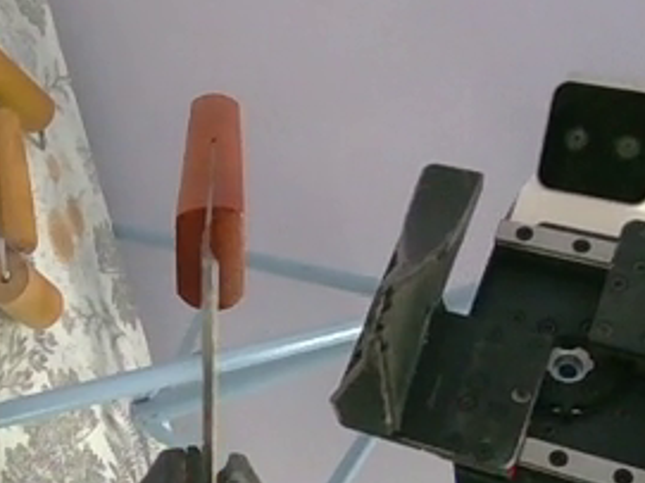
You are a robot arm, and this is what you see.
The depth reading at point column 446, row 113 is 81.0cm.
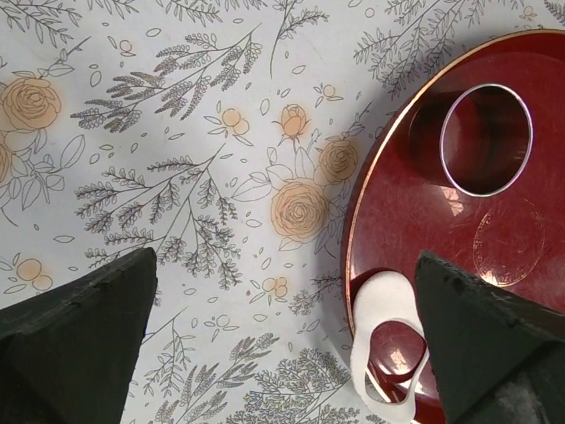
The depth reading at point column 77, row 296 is 9.9cm.
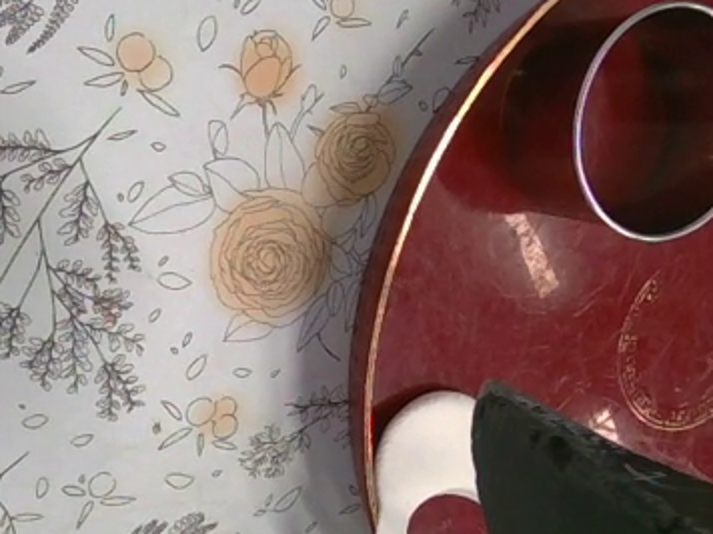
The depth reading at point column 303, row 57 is 25.4cm.
